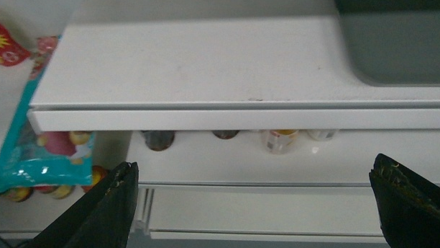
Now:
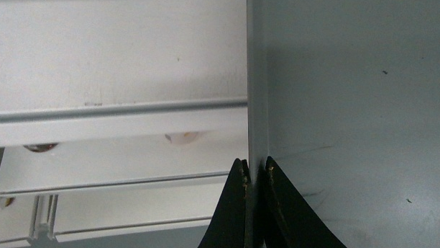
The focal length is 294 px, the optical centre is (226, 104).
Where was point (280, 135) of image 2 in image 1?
out of view
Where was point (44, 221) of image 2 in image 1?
[140, 217]
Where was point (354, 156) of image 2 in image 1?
out of view
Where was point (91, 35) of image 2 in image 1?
[246, 48]
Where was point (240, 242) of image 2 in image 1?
on the gripper
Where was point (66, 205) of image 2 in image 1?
[160, 204]
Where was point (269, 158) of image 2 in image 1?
on the gripper
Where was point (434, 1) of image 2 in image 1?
out of view
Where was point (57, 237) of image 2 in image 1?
[152, 234]
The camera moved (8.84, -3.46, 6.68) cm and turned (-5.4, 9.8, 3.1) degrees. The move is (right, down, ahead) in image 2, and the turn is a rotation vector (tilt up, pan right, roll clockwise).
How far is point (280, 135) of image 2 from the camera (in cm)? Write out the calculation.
Same point in image 1: out of view, so can't triangulate
Depth by eye ≈ 10.5 cm
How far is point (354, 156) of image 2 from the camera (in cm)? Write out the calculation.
Same point in image 1: out of view, so can't triangulate
Depth by eye ≈ 10.9 cm
